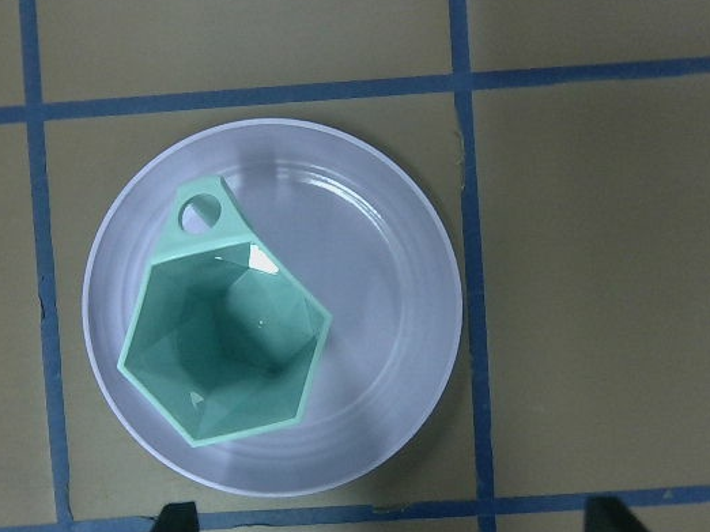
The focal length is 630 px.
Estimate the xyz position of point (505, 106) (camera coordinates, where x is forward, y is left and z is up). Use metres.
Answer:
(0.357, -0.084, 0.089)

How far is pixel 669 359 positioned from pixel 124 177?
32.5 cm

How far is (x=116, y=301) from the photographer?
34.1 centimetres

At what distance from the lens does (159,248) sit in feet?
0.83

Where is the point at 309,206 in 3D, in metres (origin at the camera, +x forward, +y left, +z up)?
(0.348, 0.025, 0.033)

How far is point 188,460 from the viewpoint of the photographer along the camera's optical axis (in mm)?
334

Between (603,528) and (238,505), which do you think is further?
(238,505)

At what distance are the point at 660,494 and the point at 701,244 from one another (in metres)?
0.14

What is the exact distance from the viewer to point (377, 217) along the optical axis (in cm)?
34.5

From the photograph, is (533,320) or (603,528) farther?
(533,320)

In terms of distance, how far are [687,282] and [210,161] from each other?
0.27 m

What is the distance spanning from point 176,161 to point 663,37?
0.904ft

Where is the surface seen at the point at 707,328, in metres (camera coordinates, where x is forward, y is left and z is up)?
(0.358, -0.198, -0.035)

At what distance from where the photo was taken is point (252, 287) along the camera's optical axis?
35.1 cm

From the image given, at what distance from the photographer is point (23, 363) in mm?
357

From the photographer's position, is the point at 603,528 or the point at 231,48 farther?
the point at 231,48

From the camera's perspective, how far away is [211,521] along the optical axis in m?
0.36

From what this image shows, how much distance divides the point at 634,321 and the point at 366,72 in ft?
0.67

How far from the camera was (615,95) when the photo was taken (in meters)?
0.36

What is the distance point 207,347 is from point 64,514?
0.14 metres

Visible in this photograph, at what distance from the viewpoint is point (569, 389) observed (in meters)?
0.36
